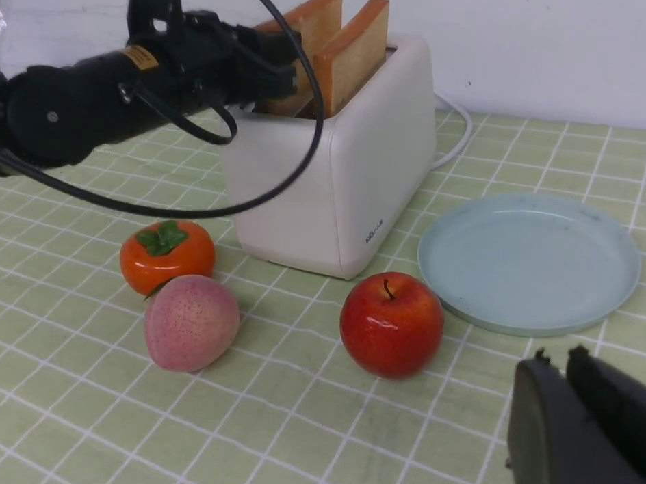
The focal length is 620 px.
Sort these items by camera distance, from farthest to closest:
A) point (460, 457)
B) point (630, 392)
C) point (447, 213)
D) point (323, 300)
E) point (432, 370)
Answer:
1. point (447, 213)
2. point (323, 300)
3. point (432, 370)
4. point (460, 457)
5. point (630, 392)

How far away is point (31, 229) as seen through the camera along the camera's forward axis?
750 mm

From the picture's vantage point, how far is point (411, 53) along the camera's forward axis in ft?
1.892

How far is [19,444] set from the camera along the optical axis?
0.494 meters

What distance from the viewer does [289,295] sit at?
588 mm

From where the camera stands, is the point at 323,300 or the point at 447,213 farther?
the point at 447,213

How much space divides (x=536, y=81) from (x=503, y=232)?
0.253 meters

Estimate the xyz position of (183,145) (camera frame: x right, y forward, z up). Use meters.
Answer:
(-0.195, 0.867, 0.135)

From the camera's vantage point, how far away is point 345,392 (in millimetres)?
489

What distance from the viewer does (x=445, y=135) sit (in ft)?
2.562

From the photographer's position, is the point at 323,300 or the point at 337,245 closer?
the point at 337,245

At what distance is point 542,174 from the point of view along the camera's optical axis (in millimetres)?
685

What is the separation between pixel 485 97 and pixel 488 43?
0.229 feet

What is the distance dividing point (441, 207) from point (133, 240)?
1.042 ft

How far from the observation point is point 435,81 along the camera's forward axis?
827 mm

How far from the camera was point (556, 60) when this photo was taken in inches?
28.99

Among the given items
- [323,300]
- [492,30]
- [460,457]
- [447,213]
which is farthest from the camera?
[492,30]

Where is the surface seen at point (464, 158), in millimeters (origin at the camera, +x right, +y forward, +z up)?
(166, 733, 98)

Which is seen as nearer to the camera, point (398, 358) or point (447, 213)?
point (398, 358)

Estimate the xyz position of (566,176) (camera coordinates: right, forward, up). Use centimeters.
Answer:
(26.3, 67.7, 7.0)

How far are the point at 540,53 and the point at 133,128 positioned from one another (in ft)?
1.718

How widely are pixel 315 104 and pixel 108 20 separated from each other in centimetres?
72.4

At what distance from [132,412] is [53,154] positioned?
23.1 centimetres
